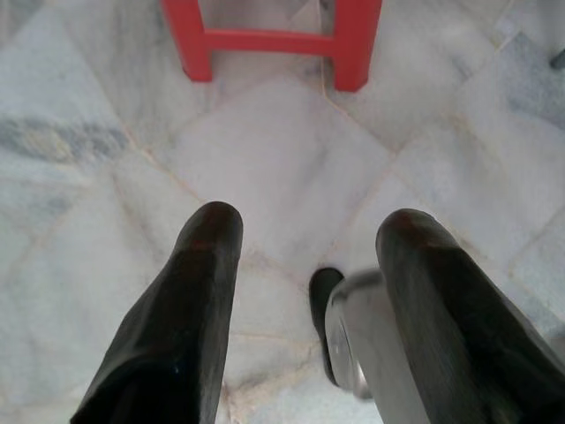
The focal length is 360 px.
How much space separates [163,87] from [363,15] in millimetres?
383

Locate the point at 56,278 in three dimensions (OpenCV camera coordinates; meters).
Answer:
(-0.403, 0.118, 0.633)

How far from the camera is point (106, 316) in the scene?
0.623 metres

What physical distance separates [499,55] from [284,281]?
579 millimetres

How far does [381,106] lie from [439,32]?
7.39 inches

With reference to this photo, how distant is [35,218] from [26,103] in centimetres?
22.1

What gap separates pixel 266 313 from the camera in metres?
0.615

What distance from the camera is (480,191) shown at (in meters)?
0.629

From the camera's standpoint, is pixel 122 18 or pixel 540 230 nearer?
pixel 540 230

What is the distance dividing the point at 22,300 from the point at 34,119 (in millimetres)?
332

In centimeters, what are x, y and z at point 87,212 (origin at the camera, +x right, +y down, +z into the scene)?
(-35.1, 0.1, 64.2)

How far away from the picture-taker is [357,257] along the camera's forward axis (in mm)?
620

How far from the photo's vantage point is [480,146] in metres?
0.639

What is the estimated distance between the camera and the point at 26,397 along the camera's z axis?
0.617m

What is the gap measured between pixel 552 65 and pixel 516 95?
9.1 centimetres

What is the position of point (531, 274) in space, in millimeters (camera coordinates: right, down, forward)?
(431, 108, 612)

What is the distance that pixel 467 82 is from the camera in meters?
0.654

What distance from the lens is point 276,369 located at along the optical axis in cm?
60.6

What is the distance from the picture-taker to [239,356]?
2.006 ft
